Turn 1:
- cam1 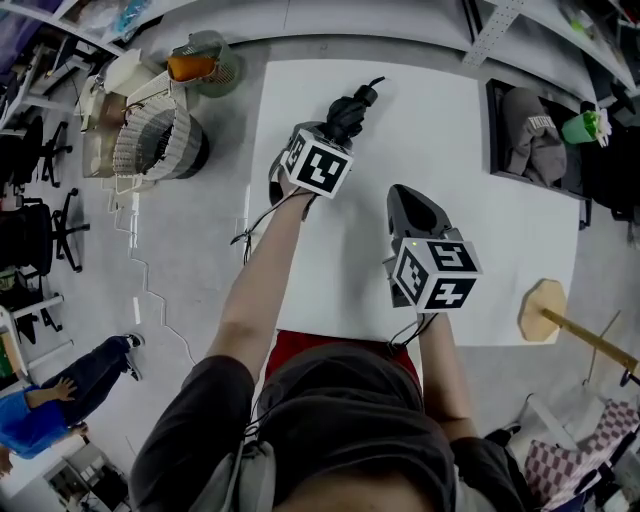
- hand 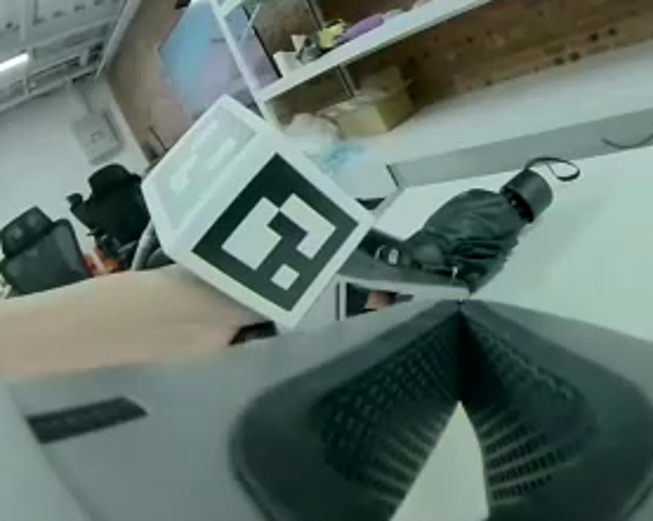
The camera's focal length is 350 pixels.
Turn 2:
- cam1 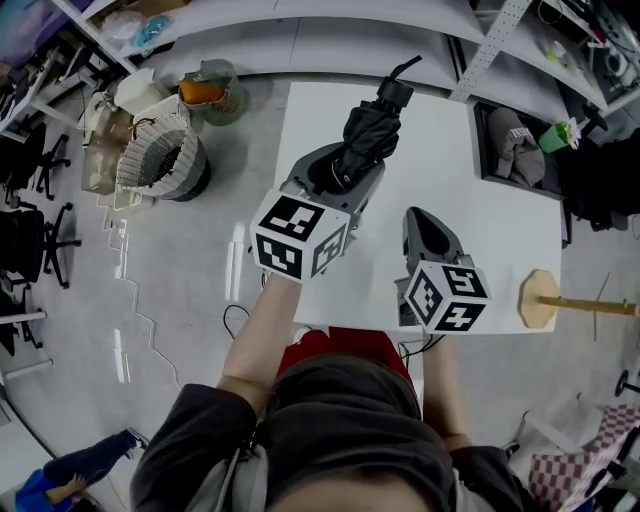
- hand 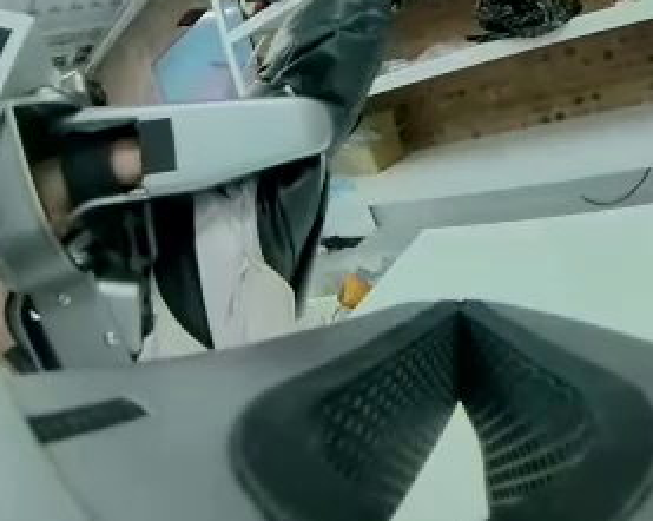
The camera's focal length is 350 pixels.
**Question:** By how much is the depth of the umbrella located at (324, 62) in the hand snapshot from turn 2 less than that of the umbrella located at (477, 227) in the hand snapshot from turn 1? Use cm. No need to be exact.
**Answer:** 12 cm

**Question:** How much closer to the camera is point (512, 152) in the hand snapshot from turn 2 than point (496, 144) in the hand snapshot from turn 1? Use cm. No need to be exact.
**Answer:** 34 cm

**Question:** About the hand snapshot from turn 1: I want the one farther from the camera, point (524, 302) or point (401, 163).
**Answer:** point (401, 163)

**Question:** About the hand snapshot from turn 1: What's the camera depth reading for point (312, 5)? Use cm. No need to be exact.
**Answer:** 172 cm

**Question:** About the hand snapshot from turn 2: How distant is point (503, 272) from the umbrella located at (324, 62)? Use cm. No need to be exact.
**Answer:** 33 cm

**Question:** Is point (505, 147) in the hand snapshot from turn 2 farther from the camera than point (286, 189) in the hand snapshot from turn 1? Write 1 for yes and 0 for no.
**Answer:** 1

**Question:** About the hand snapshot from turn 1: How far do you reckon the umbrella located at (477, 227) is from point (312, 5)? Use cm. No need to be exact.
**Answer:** 200 cm

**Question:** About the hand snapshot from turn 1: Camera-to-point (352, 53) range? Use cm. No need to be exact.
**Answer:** 108 cm

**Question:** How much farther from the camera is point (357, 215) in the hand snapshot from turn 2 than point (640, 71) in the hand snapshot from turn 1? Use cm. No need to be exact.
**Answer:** 168 cm

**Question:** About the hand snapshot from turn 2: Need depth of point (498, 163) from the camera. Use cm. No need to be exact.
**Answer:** 115 cm

